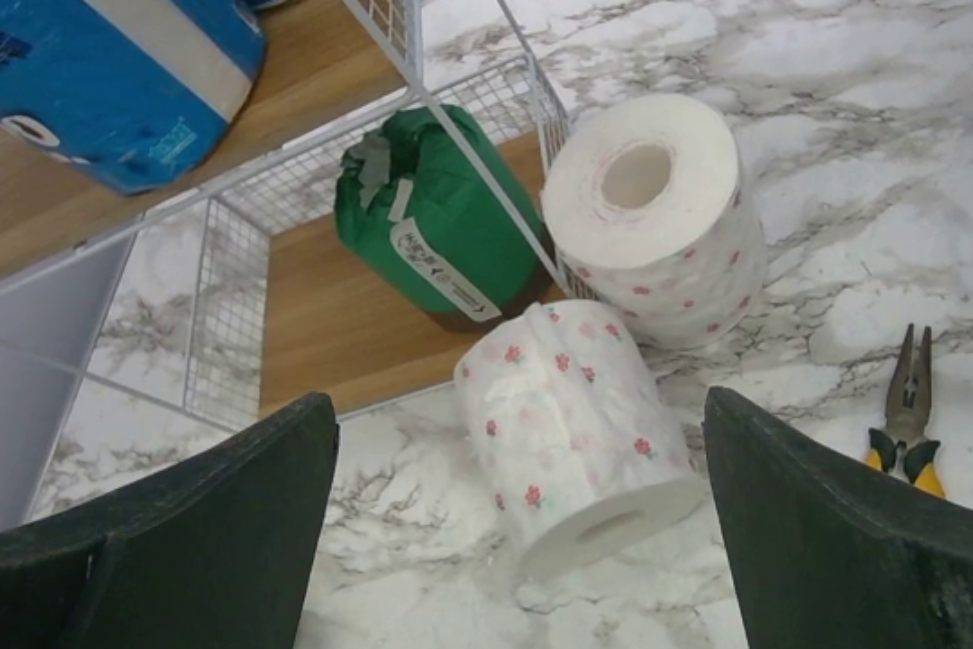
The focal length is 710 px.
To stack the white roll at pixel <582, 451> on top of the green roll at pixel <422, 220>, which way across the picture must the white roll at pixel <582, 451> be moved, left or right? left
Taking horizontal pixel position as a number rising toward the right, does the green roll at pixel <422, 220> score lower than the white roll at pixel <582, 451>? yes
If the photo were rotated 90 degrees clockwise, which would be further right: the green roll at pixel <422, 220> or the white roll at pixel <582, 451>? the green roll
